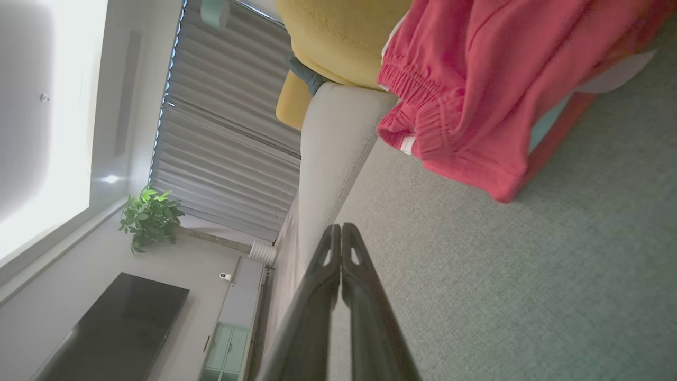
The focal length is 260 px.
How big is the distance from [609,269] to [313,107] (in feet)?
7.214

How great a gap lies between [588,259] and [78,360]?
3.072m

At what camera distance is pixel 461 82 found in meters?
0.143

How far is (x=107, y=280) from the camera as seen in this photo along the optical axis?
8.713 ft

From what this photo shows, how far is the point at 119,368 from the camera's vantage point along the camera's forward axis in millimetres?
2036

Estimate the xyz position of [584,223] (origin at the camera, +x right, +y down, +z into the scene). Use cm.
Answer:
(12.1, 0.6, 12.4)

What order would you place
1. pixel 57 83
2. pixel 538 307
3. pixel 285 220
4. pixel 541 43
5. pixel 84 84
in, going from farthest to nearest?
pixel 285 220 > pixel 84 84 > pixel 57 83 > pixel 538 307 > pixel 541 43

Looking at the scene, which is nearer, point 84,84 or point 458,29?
point 458,29

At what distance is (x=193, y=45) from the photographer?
3206 millimetres

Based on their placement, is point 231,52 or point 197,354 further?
point 231,52

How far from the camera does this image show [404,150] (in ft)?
0.725

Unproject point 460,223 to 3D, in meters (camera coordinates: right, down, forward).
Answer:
(0.089, 0.008, 0.191)

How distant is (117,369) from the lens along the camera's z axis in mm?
2022

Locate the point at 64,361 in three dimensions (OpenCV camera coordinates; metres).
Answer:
(-2.138, 1.168, 1.892)

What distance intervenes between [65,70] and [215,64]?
1575 mm

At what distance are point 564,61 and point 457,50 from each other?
0.054 metres

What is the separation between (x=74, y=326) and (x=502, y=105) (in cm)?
325.7

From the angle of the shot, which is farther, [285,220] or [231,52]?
[285,220]

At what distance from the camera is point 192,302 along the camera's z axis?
9.507 ft

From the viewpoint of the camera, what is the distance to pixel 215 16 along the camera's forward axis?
262.3cm

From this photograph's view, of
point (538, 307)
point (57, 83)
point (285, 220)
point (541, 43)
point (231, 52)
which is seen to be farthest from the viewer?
point (285, 220)

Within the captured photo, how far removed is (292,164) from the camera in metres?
3.953

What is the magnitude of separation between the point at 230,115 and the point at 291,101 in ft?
4.431
